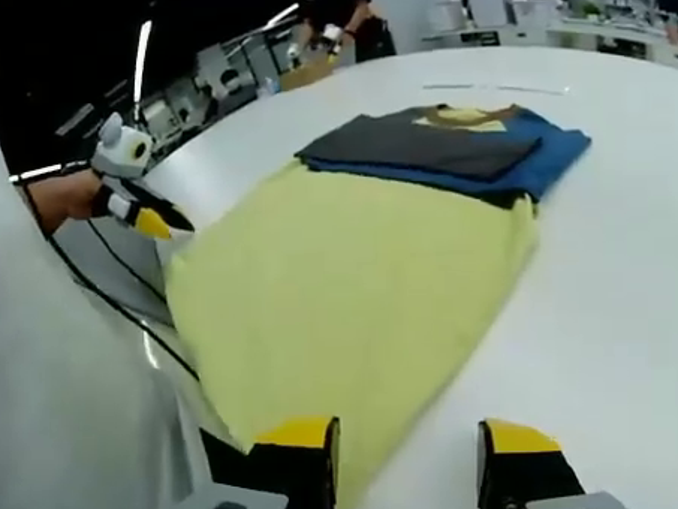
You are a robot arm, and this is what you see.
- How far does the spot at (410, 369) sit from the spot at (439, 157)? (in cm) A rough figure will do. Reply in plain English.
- Around 21cm, point to point.
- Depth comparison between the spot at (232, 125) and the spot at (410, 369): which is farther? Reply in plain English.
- It's the spot at (232, 125).
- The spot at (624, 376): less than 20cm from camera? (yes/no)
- yes
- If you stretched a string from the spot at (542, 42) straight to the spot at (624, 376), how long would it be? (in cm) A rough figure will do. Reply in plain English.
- Somewhere around 243cm.
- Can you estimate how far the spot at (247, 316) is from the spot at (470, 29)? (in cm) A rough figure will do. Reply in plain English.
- About 275cm, straight-line.
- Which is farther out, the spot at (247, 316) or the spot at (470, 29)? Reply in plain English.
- The spot at (470, 29) is the farther one.
